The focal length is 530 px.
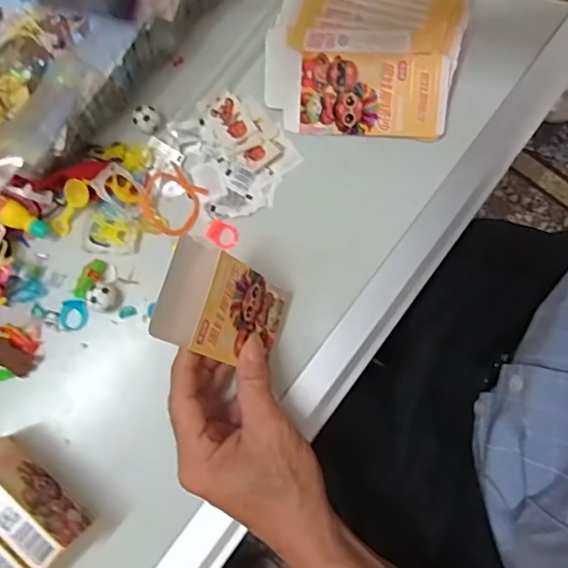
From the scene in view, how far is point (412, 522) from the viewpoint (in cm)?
46.4

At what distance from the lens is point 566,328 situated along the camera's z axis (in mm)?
315

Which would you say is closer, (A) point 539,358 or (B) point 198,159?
(A) point 539,358

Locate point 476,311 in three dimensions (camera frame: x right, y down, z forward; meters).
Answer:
(0.191, 0.027, 0.535)

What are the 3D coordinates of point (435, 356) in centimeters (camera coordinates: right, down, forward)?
(14.5, 6.9, 51.8)

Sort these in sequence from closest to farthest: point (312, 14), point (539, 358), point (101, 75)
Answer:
1. point (539, 358)
2. point (101, 75)
3. point (312, 14)

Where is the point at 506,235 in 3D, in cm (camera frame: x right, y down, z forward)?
(23.6, -5.2, 56.9)

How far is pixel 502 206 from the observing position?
1.18 meters

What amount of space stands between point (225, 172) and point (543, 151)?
103.0cm

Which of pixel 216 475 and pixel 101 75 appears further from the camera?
pixel 101 75

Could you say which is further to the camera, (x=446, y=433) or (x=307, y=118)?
(x=446, y=433)

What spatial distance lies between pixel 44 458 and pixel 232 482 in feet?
0.53

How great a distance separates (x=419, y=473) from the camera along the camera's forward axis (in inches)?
19.12

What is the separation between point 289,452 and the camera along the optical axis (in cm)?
33.4

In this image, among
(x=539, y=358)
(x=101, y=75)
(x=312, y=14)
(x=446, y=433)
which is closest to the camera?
(x=539, y=358)

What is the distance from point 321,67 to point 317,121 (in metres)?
0.04

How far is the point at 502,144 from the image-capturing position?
0.50 meters

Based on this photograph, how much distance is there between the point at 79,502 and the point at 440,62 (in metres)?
0.44

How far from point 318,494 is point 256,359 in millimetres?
92

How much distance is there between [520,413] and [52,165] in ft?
1.18

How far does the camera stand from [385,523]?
0.47 metres

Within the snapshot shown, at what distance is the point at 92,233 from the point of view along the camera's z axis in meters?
0.41

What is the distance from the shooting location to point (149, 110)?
0.41 meters
